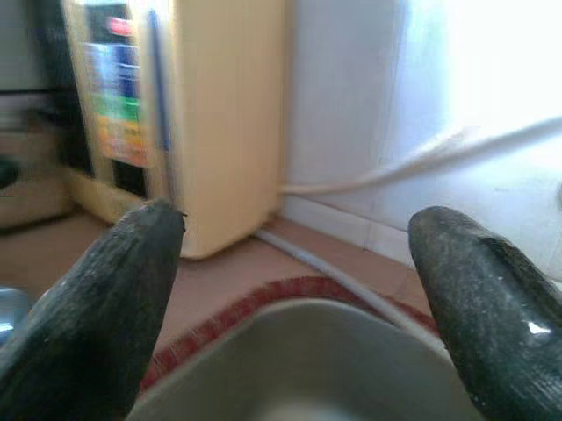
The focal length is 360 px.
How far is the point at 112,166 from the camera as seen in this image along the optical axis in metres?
0.35

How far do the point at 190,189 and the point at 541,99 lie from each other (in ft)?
0.91

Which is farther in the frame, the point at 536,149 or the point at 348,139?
the point at 348,139

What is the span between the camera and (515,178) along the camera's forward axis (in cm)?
28.6

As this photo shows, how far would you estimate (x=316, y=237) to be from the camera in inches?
16.16

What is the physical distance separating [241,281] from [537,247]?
26.0cm

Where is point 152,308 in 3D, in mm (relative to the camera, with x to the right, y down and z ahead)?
(-27, 22, 73)

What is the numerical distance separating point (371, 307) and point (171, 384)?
0.565ft

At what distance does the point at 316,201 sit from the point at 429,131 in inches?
5.96

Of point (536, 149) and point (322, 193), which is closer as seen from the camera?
point (536, 149)

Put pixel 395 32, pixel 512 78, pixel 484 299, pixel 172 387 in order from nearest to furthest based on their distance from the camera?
pixel 484 299
pixel 172 387
pixel 512 78
pixel 395 32

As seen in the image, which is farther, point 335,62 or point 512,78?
point 335,62

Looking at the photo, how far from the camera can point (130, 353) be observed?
6.4 cm

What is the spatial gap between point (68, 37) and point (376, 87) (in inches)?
11.69

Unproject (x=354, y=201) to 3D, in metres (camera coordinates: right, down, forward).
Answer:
(0.083, -0.004, 0.387)

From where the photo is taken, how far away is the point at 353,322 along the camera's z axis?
310 mm

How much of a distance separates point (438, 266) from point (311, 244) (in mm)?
315

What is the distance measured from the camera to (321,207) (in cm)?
41.7

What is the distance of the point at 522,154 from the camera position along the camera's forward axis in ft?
0.92

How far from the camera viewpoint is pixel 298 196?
435 mm

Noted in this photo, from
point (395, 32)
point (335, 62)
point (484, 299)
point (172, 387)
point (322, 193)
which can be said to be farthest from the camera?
point (322, 193)

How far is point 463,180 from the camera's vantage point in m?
0.31

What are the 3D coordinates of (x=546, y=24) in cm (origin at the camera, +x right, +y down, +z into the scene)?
(19.6, -13.2, 25.3)
